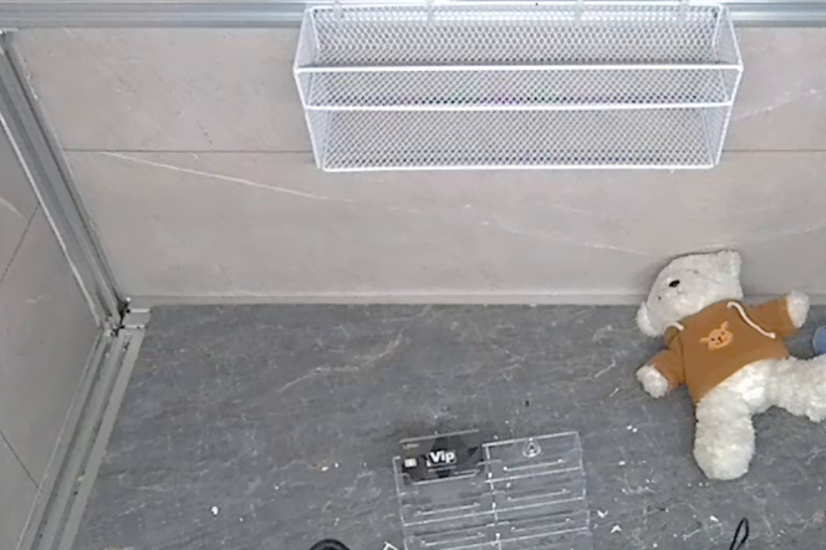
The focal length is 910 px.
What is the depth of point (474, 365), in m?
1.165
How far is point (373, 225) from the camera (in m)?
1.180
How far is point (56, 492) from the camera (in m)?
1.096
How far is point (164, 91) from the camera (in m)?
1.026
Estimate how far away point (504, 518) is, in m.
0.972
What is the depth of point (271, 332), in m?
1.199
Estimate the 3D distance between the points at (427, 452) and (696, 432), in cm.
31.9
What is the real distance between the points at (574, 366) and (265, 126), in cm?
47.3
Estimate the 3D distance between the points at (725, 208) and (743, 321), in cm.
16.7
